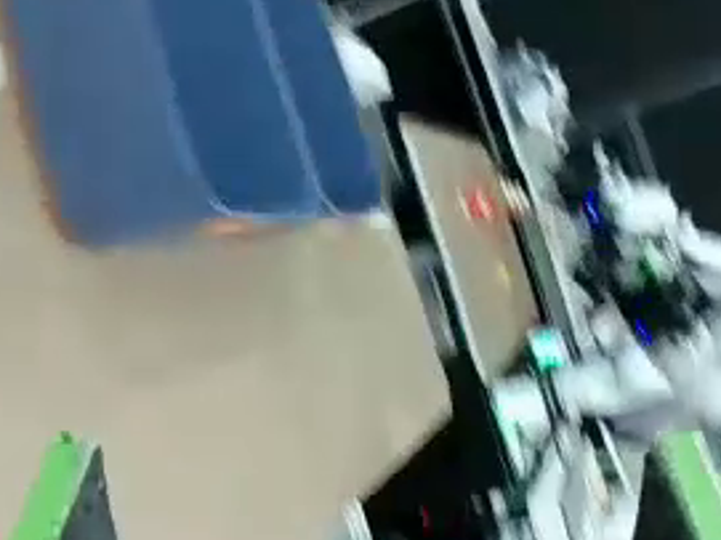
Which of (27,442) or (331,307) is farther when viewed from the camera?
(331,307)

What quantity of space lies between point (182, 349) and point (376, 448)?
13.24 inches

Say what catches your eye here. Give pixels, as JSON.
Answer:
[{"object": "baskets", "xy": [166, 46]}]

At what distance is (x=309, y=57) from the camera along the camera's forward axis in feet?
2.823

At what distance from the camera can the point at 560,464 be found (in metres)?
2.456

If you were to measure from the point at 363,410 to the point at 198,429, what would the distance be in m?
0.319

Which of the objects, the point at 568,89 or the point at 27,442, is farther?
the point at 568,89

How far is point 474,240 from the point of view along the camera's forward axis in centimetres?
240.9

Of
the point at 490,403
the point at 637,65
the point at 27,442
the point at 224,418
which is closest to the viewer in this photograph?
the point at 27,442

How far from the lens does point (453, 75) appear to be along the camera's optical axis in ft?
14.461

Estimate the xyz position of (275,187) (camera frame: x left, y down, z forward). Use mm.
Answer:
(60, -58, 674)

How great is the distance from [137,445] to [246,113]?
0.856ft

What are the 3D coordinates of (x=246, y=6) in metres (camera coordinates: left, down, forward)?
(0.082, -0.189, 0.674)

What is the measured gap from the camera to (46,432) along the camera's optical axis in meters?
0.461

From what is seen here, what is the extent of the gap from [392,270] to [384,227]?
5.6 cm

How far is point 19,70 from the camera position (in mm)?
515

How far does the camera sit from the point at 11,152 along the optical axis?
19.63 inches

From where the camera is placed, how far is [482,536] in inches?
86.59
